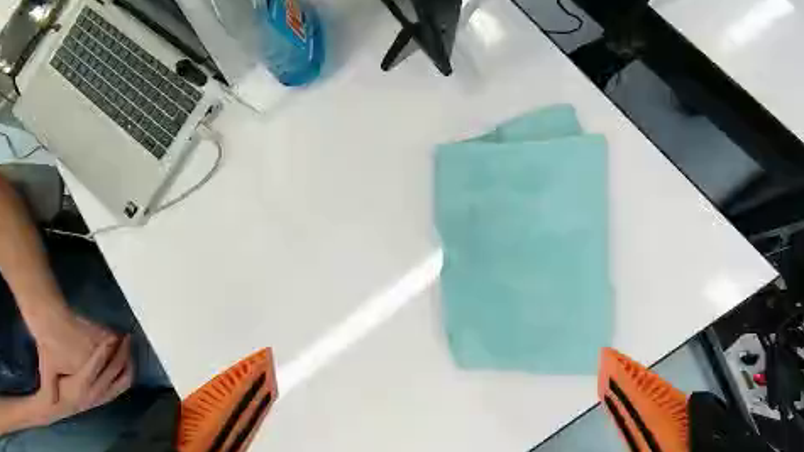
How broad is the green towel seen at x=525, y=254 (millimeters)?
164 mm
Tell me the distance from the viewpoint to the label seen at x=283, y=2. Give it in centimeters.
41.7 cm
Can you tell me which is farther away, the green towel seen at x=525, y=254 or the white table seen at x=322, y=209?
The white table
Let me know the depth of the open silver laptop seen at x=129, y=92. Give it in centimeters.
54.9 cm
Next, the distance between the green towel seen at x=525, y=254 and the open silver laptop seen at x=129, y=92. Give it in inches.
22.6 in
